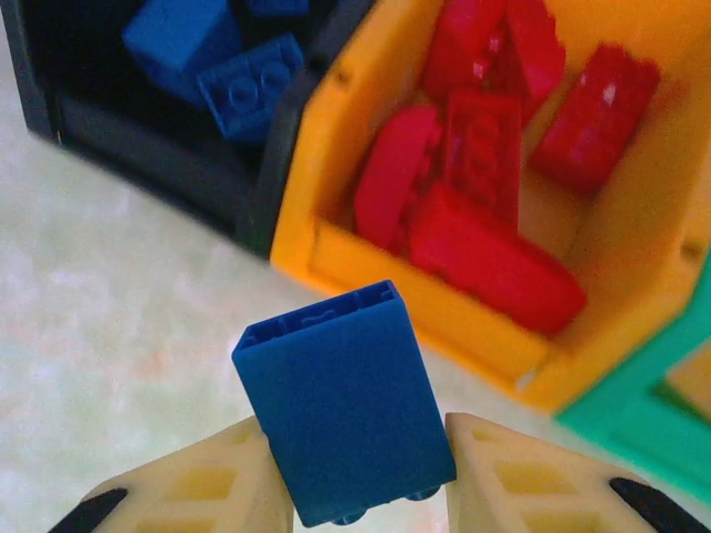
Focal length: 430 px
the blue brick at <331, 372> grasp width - 1.2 in
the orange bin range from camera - 5.6 in
